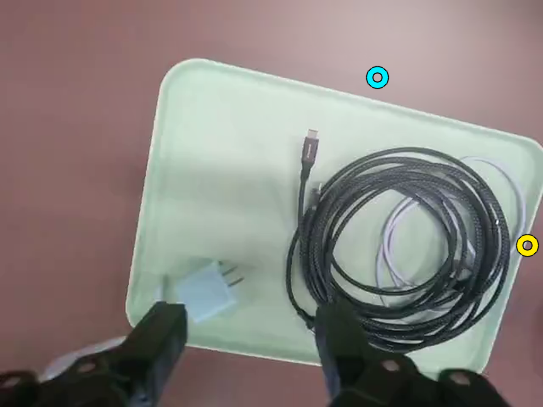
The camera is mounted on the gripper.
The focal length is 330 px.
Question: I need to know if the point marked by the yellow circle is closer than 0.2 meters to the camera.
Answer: No.

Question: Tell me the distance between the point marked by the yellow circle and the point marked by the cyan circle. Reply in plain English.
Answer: The distance separating the point marked by the yellow circle and the point marked by the cyan circle is roughly 0.238 meters.

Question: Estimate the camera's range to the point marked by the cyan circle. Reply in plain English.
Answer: From where the picture was taken, the point marked by the cyan circle is about 0.305 meters away.

